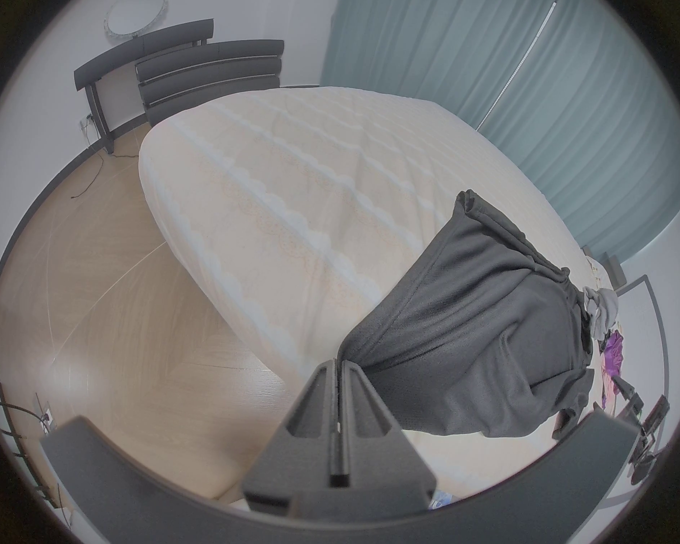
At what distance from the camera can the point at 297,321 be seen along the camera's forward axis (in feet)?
0.409

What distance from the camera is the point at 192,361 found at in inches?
15.73

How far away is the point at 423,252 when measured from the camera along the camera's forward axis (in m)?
0.168

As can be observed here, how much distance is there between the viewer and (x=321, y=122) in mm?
254

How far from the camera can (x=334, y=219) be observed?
0.164m

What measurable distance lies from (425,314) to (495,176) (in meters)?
0.558

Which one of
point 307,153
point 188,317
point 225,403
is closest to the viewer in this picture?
point 307,153

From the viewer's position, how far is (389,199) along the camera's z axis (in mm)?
197

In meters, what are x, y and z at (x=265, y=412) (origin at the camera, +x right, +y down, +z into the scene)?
(-0.196, 0.371, 0.401)

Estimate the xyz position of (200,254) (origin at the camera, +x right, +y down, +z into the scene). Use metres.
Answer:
(-0.119, -0.015, 0.136)

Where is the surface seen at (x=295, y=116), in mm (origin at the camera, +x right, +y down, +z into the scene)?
(-73, -257, 247)

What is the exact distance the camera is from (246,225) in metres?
0.143

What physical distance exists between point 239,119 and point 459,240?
345mm

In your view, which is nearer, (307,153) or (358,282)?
(358,282)

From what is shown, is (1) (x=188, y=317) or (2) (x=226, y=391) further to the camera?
(1) (x=188, y=317)

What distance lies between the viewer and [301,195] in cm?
16.8

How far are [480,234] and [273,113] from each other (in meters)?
0.357

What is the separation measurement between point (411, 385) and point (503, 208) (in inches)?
16.02

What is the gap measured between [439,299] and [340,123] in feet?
1.032

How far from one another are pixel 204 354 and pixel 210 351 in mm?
20

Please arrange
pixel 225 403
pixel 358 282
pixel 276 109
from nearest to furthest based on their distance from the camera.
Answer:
1. pixel 358 282
2. pixel 276 109
3. pixel 225 403

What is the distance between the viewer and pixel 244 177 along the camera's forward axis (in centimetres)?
16.3

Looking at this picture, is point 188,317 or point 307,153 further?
point 188,317
